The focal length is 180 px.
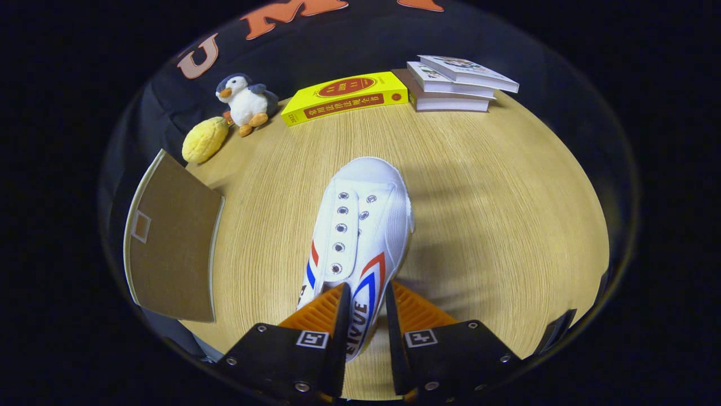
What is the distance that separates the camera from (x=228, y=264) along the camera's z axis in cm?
21.1

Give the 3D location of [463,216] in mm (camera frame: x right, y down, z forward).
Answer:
(109, 8, 187)

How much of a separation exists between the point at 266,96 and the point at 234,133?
168mm

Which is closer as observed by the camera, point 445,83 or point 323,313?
point 323,313

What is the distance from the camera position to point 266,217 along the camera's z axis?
9.36 inches

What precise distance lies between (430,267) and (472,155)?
18.9cm

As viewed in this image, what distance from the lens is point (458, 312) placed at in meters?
0.14

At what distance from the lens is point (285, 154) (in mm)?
297

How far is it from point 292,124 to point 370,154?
0.730ft

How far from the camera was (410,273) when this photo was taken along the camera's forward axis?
0.17 m

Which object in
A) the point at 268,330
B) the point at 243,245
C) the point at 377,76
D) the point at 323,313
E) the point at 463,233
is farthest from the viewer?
the point at 377,76

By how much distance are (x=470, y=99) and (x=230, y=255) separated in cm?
51.1

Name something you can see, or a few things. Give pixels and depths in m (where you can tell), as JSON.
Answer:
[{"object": "thick book", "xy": [345, 96], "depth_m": 0.293}, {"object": "plush penguin", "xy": [246, 102], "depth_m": 0.324}, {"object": "sneaker", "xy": [360, 237], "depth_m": 0.145}, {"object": "plush bun", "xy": [204, 139]}, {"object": "wooden table", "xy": [495, 214], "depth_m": 0.179}]

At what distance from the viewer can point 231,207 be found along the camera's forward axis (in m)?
0.27

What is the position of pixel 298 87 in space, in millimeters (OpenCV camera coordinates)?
(-250, -526, 505)

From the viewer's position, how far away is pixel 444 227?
0.609 feet

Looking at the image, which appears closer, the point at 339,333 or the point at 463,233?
the point at 339,333

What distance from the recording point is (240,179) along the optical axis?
0.30m
